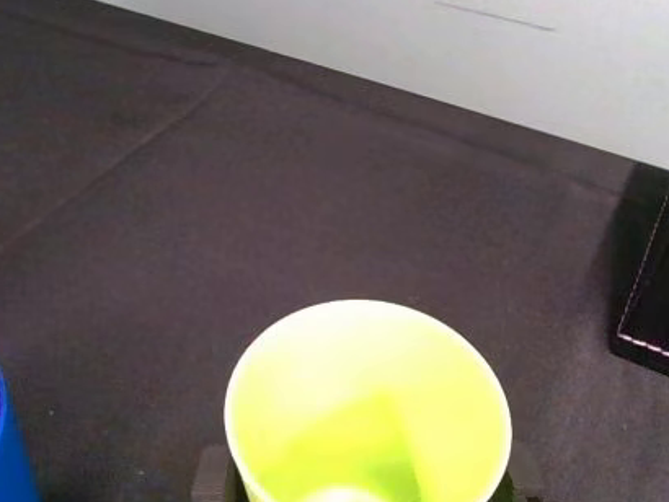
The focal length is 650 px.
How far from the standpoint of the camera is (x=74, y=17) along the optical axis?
1.569 feet

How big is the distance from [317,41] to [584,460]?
2.021ft

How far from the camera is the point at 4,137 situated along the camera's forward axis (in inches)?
14.15

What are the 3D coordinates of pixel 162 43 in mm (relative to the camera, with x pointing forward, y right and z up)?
(451, -122, 147)

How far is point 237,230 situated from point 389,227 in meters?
0.074

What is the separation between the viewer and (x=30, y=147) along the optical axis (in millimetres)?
354

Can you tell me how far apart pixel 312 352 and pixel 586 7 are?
0.531 metres

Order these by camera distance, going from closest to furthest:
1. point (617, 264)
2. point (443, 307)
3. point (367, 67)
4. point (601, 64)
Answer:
1. point (443, 307)
2. point (617, 264)
3. point (601, 64)
4. point (367, 67)

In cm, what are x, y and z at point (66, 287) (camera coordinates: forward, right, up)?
(27.8, -11.8, -1.6)

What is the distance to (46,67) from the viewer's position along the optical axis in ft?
1.378

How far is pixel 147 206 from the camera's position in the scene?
321mm

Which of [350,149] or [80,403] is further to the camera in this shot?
[350,149]

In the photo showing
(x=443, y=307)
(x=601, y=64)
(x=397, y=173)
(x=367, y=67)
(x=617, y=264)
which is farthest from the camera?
(x=367, y=67)

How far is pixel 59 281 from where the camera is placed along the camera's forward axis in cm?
28.1

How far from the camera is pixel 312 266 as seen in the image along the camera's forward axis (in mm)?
294

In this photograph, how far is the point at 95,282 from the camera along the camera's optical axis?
28.1 centimetres

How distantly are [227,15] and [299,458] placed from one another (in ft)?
2.324

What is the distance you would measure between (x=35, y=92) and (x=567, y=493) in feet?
1.209

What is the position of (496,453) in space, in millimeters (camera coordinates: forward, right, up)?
(147, 37, -46)

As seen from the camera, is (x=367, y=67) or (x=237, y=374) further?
(x=367, y=67)

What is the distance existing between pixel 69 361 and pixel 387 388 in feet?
0.459

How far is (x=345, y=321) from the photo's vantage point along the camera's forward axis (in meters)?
0.164

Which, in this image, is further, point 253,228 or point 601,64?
point 601,64
